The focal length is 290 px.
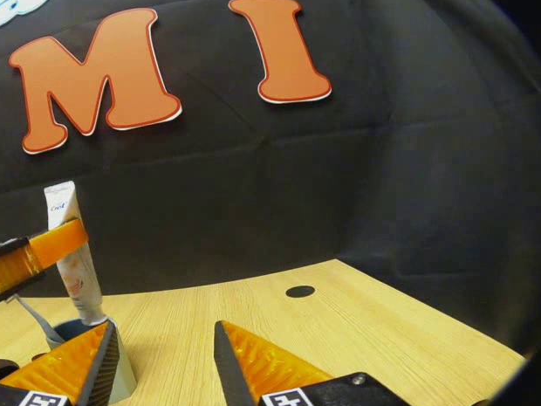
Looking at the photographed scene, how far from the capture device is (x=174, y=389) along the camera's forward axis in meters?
0.235

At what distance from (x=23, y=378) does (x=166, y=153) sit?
514 mm

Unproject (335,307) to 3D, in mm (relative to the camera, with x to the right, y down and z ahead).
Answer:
(120, 185, 426)

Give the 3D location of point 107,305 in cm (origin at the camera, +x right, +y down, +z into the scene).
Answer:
(-33.6, 26.1, 49.8)

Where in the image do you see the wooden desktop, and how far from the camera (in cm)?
(342, 339), 32.9 cm

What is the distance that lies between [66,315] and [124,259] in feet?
0.653

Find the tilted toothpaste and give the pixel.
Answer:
[78, 278]

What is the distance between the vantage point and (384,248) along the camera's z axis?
2.119 feet

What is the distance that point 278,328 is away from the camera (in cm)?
37.8

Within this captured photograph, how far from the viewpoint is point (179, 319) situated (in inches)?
16.88

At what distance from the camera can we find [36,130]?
16.54 inches

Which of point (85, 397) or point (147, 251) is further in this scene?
point (147, 251)

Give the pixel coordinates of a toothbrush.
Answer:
(34, 317)

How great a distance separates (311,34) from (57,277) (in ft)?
2.911

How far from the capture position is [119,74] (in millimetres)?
444

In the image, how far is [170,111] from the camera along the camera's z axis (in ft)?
1.618

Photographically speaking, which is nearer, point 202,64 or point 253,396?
point 253,396

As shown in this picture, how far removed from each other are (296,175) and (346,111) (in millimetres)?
200

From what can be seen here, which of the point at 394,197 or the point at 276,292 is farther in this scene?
the point at 394,197

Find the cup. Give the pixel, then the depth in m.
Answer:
[122,374], 0.208 m

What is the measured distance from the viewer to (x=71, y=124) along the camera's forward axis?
446 millimetres
